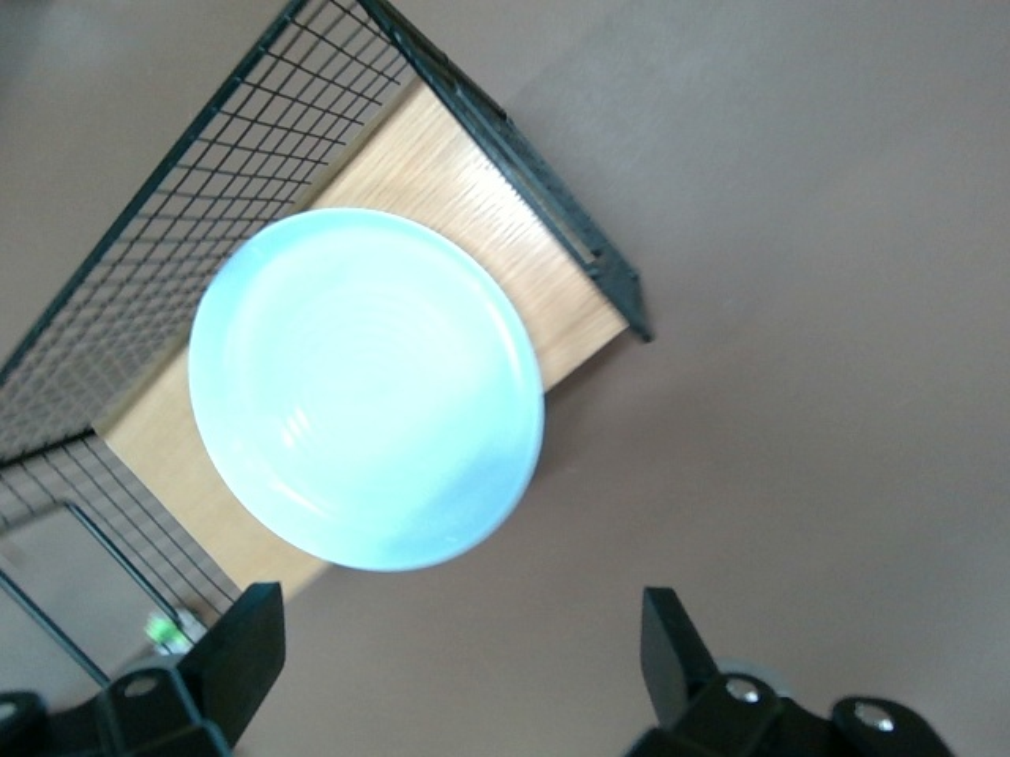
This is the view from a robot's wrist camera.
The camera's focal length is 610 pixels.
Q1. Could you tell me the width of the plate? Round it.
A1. ~0.19 m

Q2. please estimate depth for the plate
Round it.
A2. ~0.32 m

